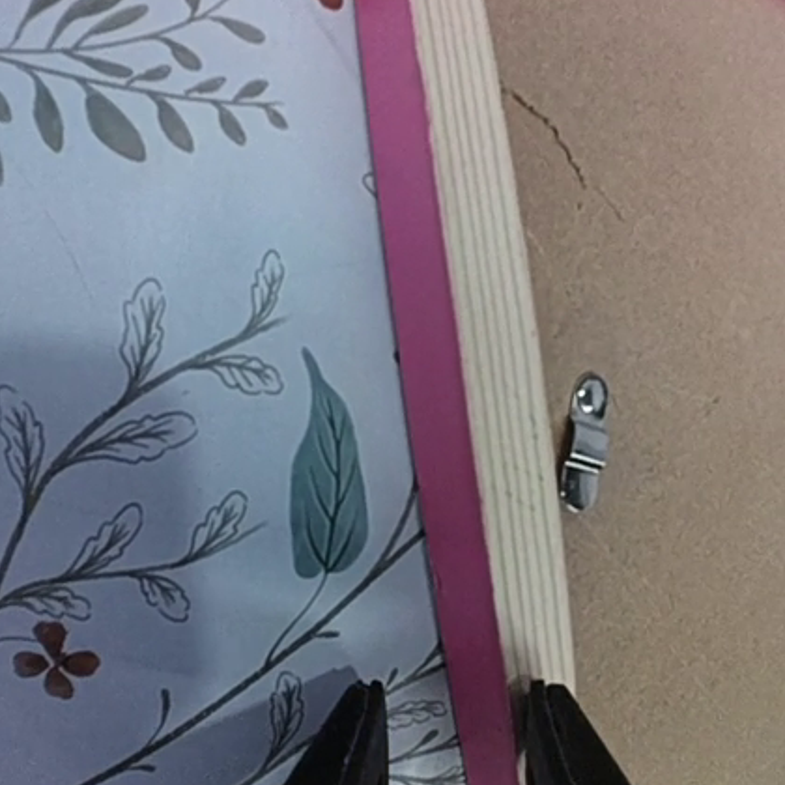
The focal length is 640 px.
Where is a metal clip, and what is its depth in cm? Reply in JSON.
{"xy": [585, 453], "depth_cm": 11.1}
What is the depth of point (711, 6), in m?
0.137
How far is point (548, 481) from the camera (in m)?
0.097
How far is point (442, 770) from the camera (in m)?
0.108
